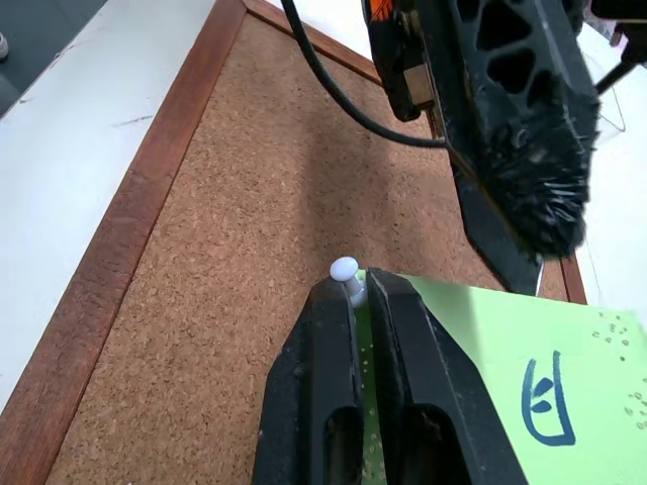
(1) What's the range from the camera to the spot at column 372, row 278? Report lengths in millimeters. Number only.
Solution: 95
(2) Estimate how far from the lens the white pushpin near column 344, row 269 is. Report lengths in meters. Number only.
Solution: 0.10
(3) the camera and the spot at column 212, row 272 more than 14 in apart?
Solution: No
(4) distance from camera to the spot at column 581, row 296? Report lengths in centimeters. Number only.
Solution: 27
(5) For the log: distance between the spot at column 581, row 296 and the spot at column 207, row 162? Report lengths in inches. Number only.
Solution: 10
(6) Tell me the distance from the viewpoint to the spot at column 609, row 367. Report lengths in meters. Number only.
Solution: 0.12
